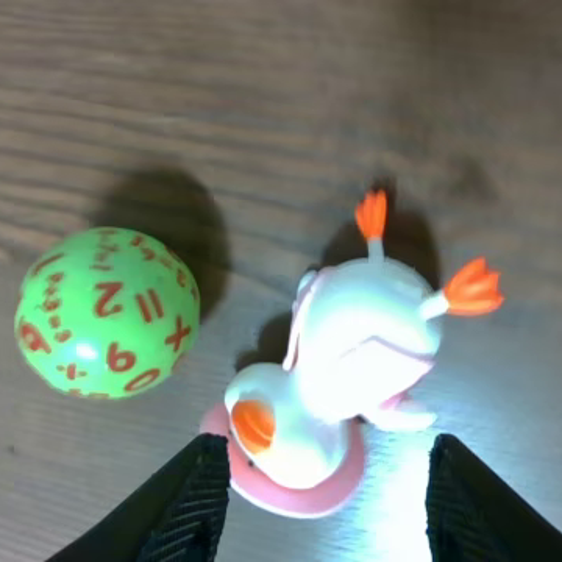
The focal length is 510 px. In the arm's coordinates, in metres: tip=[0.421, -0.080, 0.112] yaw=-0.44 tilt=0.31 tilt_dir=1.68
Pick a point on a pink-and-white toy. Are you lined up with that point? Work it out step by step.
Pink-and-white toy: at (370, 309)
Going straight down, the gripper lands at: (353, 337)
Gap right in the image ≈ 0.006 m
Gap up in the image ≈ 0.009 m
Image right, in the arm's axes = (cos(yaw), sin(yaw)) = (cos(-0.44), sin(-0.44)) = (0.905, -0.426)
Image up, in the arm's axes = (-sin(yaw), cos(yaw)) = (0.426, 0.905)
Move = gap right * image right + gap up * image up = 0.006 * (0.905, -0.426) + 0.009 * (0.426, 0.905) = (0.009, 0.006) m
Goal = tip + move = (0.421, -0.080) + (0.009, 0.006) = (0.430, -0.074) m
Length of the move = sqrt(0.009^2 + 0.006^2) = 0.011 m
Lined up (within 0.02 m)? 0.011 < 0.02, so yes
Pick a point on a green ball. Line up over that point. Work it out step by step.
Green ball: at (106, 313)
Going straight down, the gripper lands at: (353, 337)
Gap right in the image ≈ -0.082 m
Gap up in the image ≈ 0.007 m
Image right, in the arm's axes = (cos(yaw), sin(yaw)) = (cos(-0.44), sin(-0.44)) = (0.905, -0.426)
Image up, in the arm's axes = (-sin(yaw), cos(yaw)) = (0.426, 0.905)
Move = gap right * image right + gap up * image up = -0.082 * (0.905, -0.426) + 0.007 * (0.426, 0.905) = (-0.071, 0.041) m
Goal = tip + move = (0.421, -0.080) + (-0.071, 0.041) = (0.350, -0.039) m
Length of the move = sqrt((-0.071)^2 + 0.041^2) = 0.082 m
Lined up before the move (within 0.02 m)? 0.082 >= 0.02, so no
